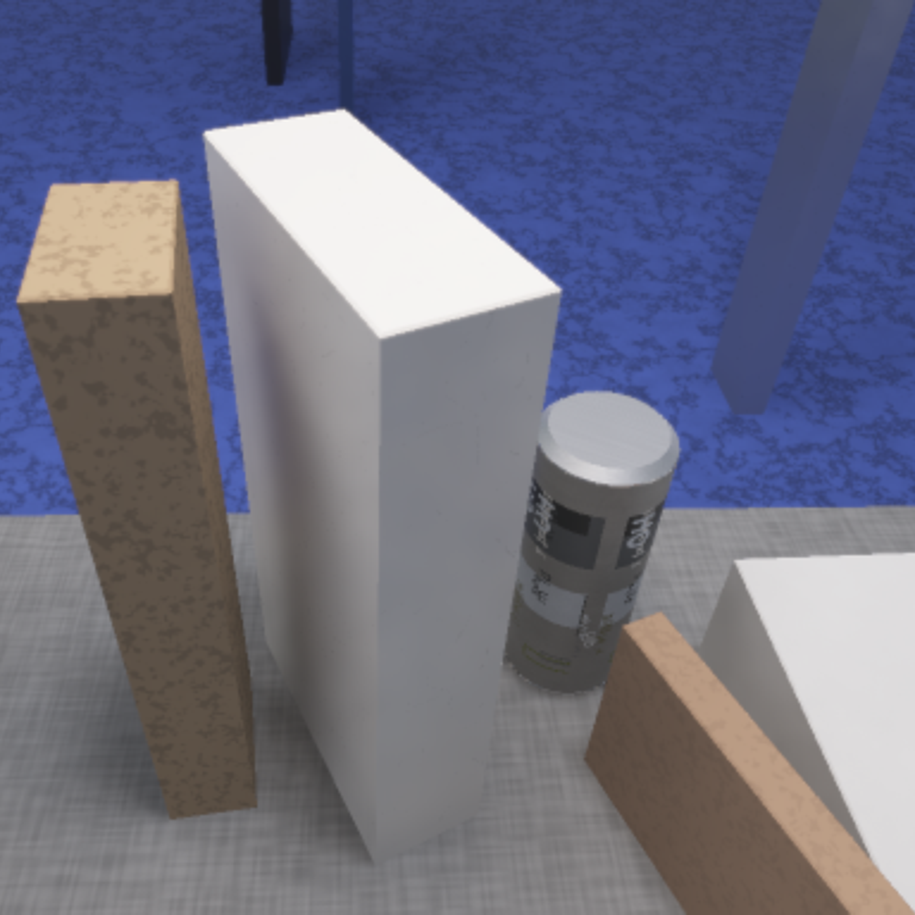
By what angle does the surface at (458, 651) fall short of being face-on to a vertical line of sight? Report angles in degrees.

90

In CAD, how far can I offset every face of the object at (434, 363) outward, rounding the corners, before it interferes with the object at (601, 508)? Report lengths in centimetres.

5

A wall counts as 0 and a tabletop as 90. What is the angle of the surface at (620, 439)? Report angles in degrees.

90

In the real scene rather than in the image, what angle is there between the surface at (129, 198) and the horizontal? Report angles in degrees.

0

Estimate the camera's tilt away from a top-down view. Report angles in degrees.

49

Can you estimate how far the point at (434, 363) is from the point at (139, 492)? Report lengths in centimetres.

9

